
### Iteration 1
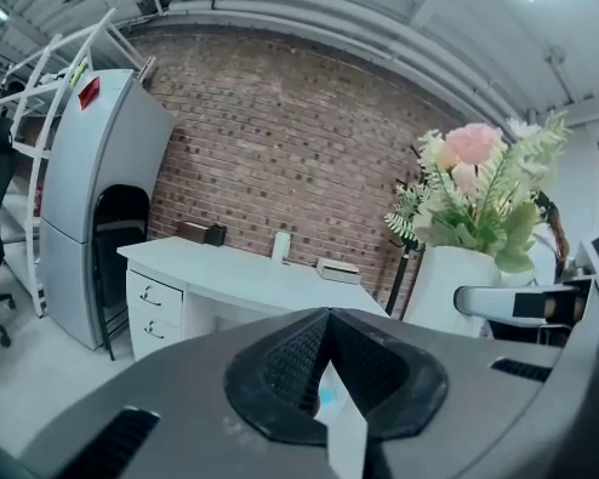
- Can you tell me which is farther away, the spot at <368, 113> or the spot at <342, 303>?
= spot at <368, 113>
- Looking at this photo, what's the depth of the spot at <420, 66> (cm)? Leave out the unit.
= 90.8
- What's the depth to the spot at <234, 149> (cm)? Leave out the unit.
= 113.9
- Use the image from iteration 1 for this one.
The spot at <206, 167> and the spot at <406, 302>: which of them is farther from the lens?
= spot at <406, 302>

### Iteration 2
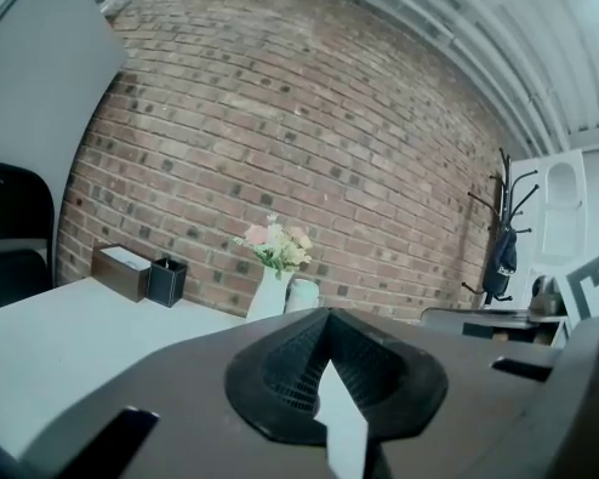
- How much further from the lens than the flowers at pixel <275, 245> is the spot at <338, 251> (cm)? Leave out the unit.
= 26.3
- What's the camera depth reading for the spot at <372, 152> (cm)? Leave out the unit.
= 63.0

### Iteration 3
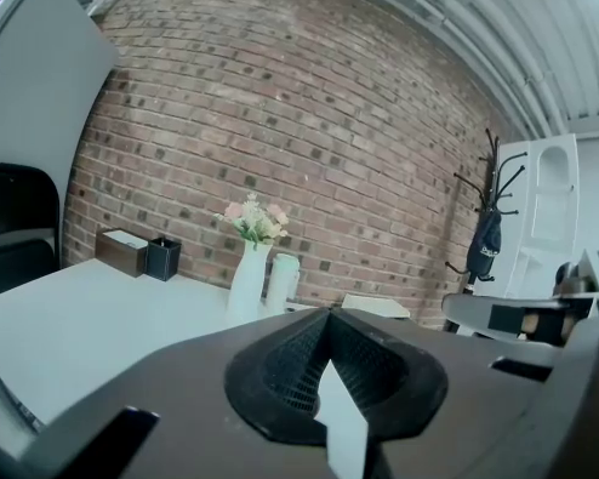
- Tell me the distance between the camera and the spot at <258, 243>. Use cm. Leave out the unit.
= 48.7
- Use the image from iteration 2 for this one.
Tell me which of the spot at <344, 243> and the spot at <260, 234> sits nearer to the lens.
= spot at <260, 234>
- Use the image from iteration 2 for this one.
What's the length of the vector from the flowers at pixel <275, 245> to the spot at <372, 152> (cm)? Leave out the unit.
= 54.5
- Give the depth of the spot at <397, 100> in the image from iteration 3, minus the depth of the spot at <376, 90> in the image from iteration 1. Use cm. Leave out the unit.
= -48.4
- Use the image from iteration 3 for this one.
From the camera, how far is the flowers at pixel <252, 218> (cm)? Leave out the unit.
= 43.1
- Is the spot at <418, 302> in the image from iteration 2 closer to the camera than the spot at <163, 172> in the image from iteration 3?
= Nope
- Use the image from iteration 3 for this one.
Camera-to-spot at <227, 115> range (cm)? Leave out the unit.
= 56.2
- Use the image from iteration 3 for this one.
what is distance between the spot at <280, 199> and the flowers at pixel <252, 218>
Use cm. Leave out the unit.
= 24.3
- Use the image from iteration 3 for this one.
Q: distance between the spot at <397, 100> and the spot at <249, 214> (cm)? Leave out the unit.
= 84.2
